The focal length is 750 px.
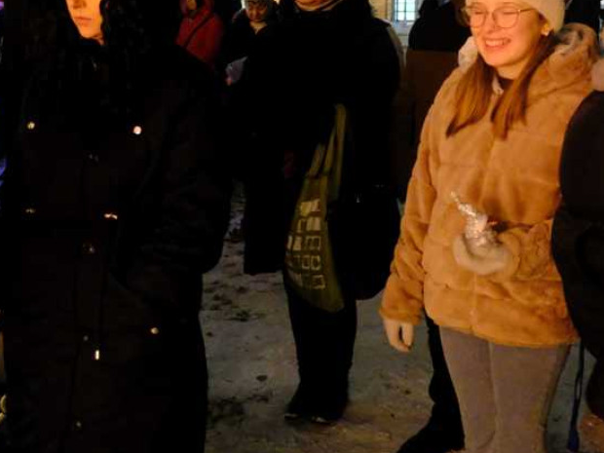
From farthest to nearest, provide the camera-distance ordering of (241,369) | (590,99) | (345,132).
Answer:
(241,369) → (345,132) → (590,99)

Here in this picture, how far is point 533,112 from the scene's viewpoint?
2.17 m

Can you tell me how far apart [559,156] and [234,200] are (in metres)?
5.84

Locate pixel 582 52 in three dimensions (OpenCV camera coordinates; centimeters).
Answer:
(79, -50, 217)

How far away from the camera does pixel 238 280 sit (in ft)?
17.9

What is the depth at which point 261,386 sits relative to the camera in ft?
13.1

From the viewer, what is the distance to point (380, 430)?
3641 mm

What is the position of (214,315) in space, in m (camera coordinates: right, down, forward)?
(-0.57, 0.57, 4.85)

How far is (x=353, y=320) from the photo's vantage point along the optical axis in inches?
144

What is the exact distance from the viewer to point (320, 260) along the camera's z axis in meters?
3.34

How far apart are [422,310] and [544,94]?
85 cm

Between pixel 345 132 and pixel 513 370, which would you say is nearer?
pixel 513 370

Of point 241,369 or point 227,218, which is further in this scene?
point 241,369

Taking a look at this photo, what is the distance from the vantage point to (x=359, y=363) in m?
4.28

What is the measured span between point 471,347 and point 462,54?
3.28 ft

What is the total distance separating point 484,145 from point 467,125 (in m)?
0.10

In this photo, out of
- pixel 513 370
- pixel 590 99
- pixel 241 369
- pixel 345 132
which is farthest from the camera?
pixel 241 369

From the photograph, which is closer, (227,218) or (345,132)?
(227,218)

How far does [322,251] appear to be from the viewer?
3327mm

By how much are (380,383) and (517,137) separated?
218cm

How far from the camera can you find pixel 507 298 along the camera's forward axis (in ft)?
7.37

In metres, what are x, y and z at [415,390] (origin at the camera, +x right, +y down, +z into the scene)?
(0.58, 0.84, 4.01)

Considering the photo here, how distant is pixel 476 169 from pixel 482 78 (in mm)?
288
